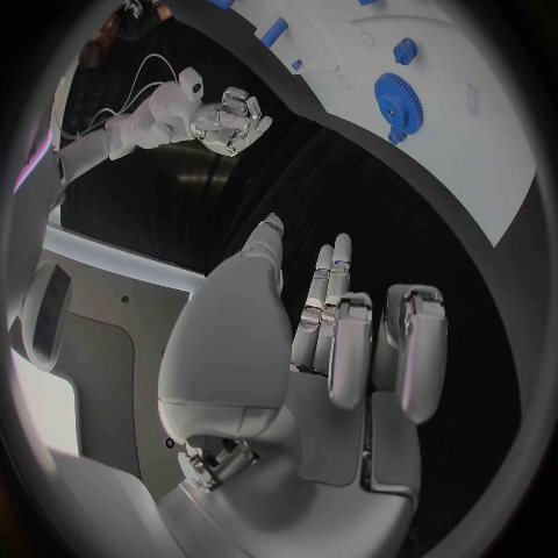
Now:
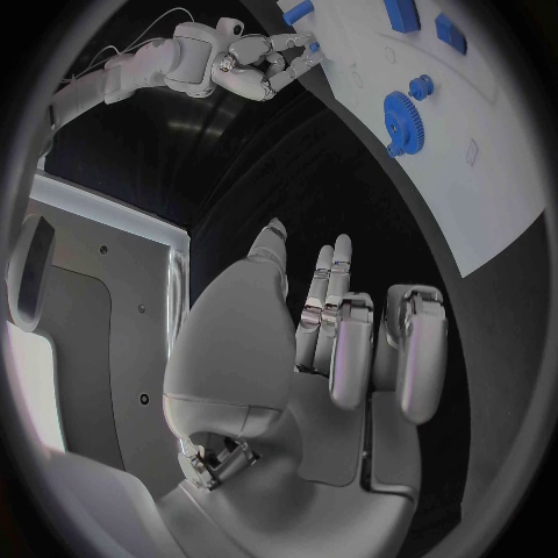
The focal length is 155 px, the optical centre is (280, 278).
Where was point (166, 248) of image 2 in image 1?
[186, 294]
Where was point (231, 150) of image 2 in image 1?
[239, 192]
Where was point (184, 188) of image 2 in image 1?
[198, 236]
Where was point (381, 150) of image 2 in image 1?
[383, 145]
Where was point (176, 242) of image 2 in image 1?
[195, 287]
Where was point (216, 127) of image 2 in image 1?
[222, 174]
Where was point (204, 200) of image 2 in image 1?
[218, 244]
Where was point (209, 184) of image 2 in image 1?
[222, 228]
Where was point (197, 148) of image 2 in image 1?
[206, 195]
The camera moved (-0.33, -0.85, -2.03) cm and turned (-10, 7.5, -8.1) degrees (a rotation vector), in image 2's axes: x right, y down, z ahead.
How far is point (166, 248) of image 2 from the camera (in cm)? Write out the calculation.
Same point in image 1: (186, 294)
Lens distortion: too large to triangulate
Depth by eye: about 120.2 cm
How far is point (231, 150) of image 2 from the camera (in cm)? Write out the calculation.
Same point in image 1: (239, 192)
Lens distortion: too large to triangulate
Depth by eye: about 111.3 cm
